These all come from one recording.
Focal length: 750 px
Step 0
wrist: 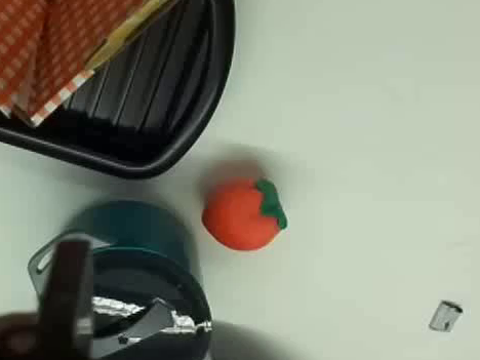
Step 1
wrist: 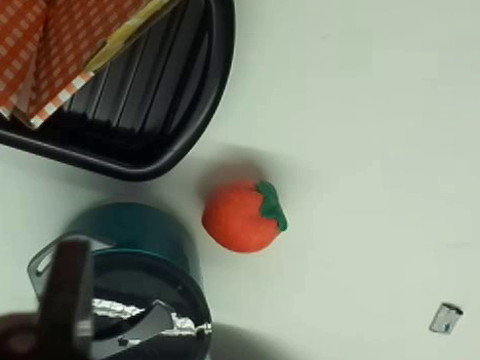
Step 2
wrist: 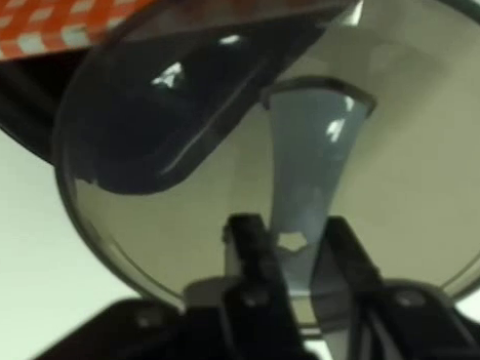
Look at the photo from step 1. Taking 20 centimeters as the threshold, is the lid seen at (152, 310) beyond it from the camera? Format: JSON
{"estimate": true}

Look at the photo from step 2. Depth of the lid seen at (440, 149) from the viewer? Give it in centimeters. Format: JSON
{"estimate_cm": 16.4}

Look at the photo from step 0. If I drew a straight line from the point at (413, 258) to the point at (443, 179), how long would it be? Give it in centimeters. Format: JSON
{"estimate_cm": 6.8}

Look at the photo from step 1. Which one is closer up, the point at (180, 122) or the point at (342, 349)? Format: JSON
{"estimate": "point at (180, 122)"}

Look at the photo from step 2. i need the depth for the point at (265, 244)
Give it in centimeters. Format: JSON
{"estimate_cm": 15.2}

